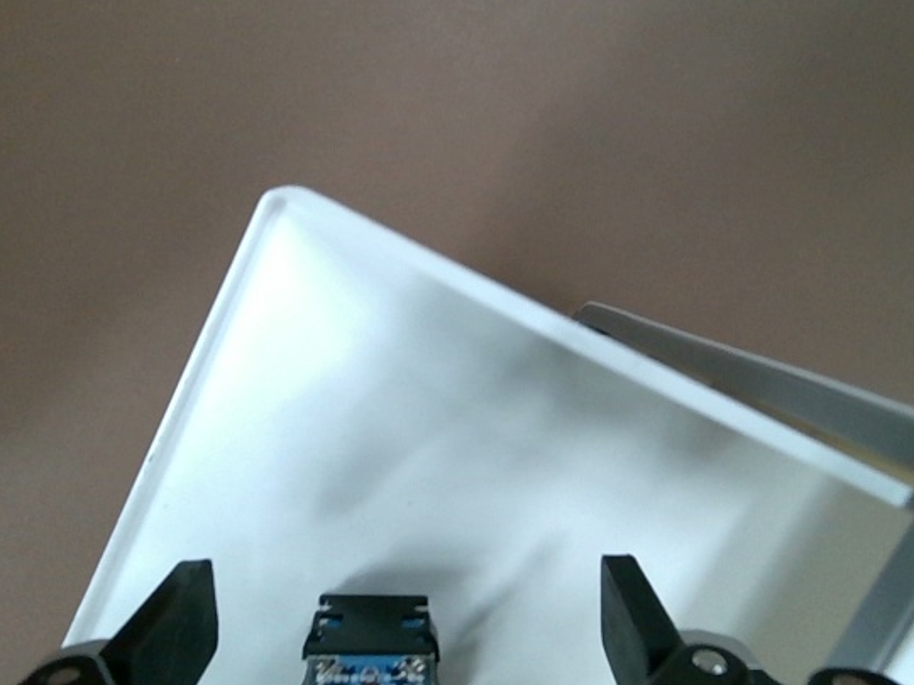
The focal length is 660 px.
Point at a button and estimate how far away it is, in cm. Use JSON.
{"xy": [369, 677], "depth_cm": 17.6}
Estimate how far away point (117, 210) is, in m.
0.37
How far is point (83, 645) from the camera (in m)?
0.12
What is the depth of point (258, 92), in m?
0.36
